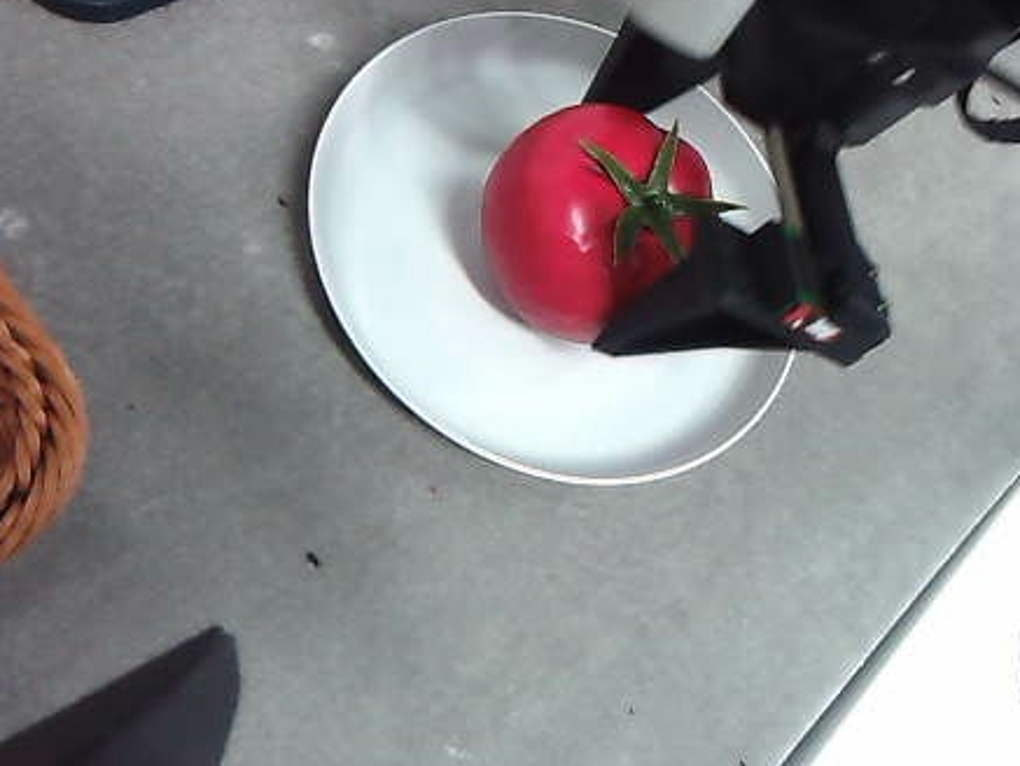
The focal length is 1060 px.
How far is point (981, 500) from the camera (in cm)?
43.8
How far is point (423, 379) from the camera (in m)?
0.355
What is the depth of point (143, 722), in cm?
10.1
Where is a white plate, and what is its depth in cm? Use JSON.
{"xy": [416, 131], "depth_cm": 38.8}
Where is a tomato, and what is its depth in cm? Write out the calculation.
Position in the image: (556, 202)
Edge pixels: (521, 134), (652, 283)
Span in the image = √((652 − 521)² + (283 − 134)²) = 198 px
Physical span ≈ 6.2 cm
Distance from the camera = focal length × physical span / span in the image = 1060 × 6.2 / 198 = 33.2 cm
